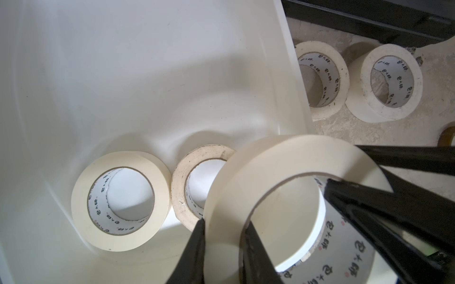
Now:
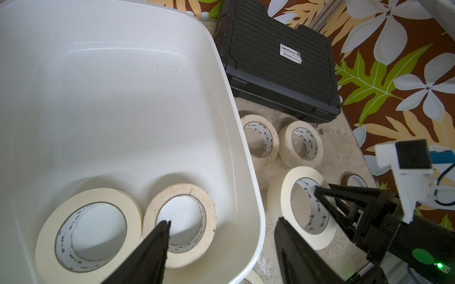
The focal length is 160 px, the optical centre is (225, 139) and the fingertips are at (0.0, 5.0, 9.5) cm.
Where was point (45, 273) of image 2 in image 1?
[85, 234]
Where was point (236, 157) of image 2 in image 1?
[284, 108]
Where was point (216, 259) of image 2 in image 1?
[257, 230]
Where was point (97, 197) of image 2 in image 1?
[118, 161]
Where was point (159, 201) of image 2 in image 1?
[186, 166]
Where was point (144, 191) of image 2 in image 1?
[171, 152]
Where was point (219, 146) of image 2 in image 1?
[258, 94]
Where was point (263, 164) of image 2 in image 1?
[321, 116]
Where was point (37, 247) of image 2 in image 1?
[72, 210]
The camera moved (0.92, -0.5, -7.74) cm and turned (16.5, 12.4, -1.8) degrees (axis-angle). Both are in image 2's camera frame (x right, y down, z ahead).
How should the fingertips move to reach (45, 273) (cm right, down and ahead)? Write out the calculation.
In image 1: (85, 234)
Lens distortion: small
Corrected for the turn = (85, 234) rotated by (-16.5, -12.4, 1.8) degrees = (-68, 356)
Shift in x = -68 − 45 = -113 px
Pixels from centre = -68 − 225 = -293 px
Depth = (focal length × move right − pixels from centre × move ahead) ÷ shift = (160 × 0.92 − (-293) × (-7.74)) ÷ (-113) = (147.2 − 2267.82) ÷ (-113) = -2120.62 ÷ (-113) = 18.8 cm
Right of the camera ≈ -21.3 cm
Down from the camera ≈ 14.9 cm
From the fingertips = (right, down, depth) − fingertips = (-21.3, 14.9, 18.8) − (0.0, 5.0, 9.5) = (-21.3, 9.9, 9.3) cm
If I closed now, would that point be between the fingertips? no
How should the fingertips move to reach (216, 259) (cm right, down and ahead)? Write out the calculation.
In image 1: (257, 230)
Lens distortion: small
Corrected for the turn = (257, 230) rotated by (-16.5, -12.4, 1.8) degrees = (221, 303)
Shift in y = 303 − 259 = 44 px
Pixels from centre = 303 − 139 = 164 px
Depth = (focal length × move down − pixels from centre × move ahead) ÷ shift = (160 × (-0.5) − 164 × (-7.74)) ÷ 44 = (-80 − (-1269.36)) ÷ 44 = 1189.36 ÷ 44 = 27.0 cm
Right of the camera ≈ -1.5 cm
Down from the camera ≈ 19.0 cm
From the fingertips = (right, down, depth) − fingertips = (-1.5, 19.0, 27.0) − (0.0, 5.0, 9.5) = (-1.5, 14.0, 17.5) cm
If I closed now, would that point be between the fingertips? no
